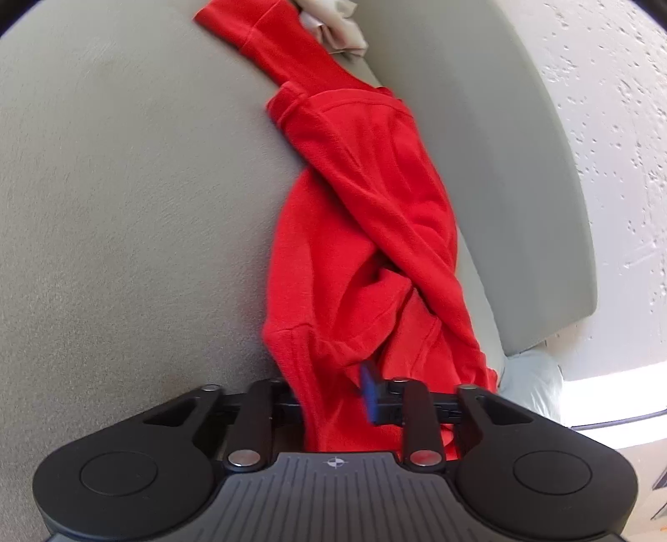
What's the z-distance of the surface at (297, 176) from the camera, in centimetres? 16.9 centimetres.
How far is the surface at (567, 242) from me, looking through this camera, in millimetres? 417 millimetres.
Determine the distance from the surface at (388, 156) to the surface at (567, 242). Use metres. 0.401 metres.
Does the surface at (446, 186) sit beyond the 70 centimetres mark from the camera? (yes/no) No.
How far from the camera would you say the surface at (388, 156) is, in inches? 9.4 inches.
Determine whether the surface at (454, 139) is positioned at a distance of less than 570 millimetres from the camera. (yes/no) Yes.
